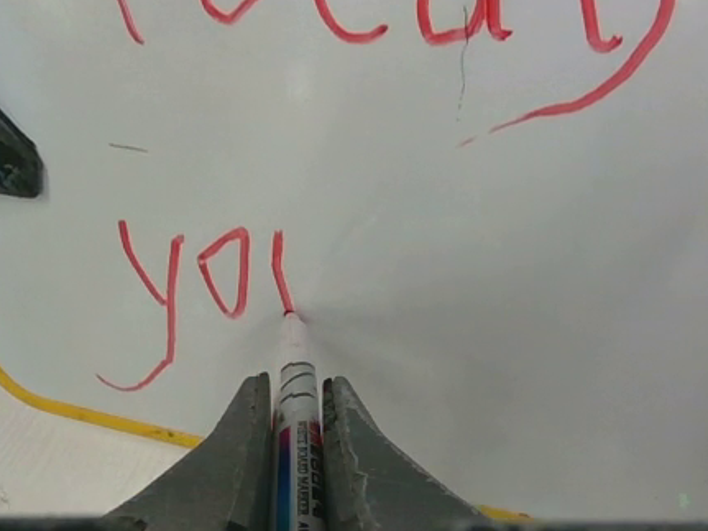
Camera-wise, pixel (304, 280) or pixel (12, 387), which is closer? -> pixel (304, 280)
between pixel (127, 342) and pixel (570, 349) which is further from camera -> pixel (127, 342)
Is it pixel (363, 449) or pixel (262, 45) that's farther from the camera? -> pixel (262, 45)
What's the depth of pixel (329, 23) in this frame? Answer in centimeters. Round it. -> 17
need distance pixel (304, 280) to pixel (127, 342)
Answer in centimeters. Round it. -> 7
